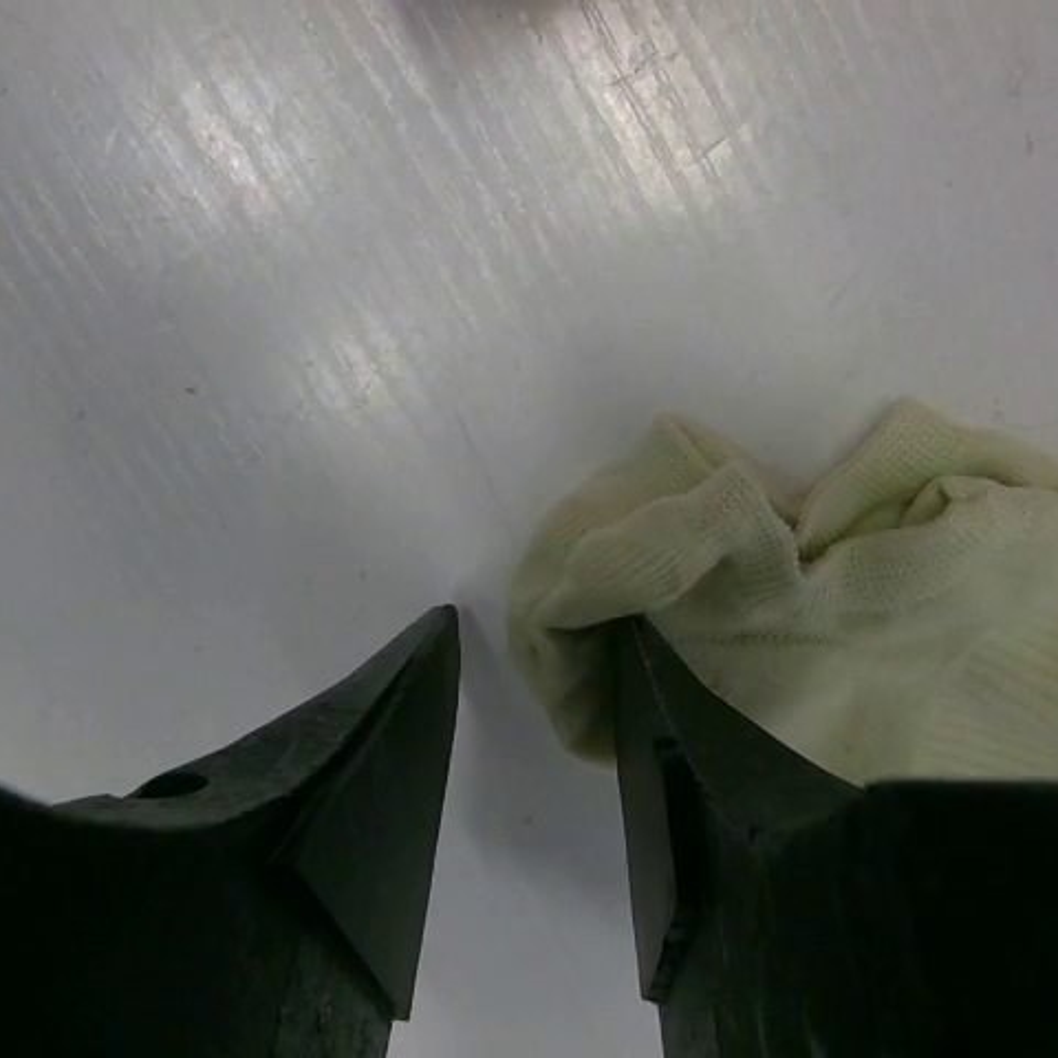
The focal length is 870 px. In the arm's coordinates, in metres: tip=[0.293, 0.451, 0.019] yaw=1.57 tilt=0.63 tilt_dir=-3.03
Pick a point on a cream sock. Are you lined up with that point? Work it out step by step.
Cream sock: at (944, 620)
Spot straight below the gripper: (533, 632)
Offset right in the image ~ 0.066 m
Offset up in the image ~ 0.006 m
Image right, in the arm's axes = (cos(yaw), sin(yaw)) = (cos(1.57), sin(1.57)) = (0.001, 1.000)
Image up, in the arm's axes = (-sin(yaw), cos(yaw)) = (-1.000, 0.001)
Move = offset right * image right + offset up * image up = 0.066 * (0.001, 1.000) + 0.006 * (-1.000, 0.001) = (-0.006, 0.066) m
Goal = tip + move = (0.293, 0.451) + (-0.006, 0.066) = (0.287, 0.517) m
Length of the move = sqrt((-0.006)**2 + 0.066**2) = 0.066 m
Lined up (within 0.02 m)? 0.066 >= 0.02, so no
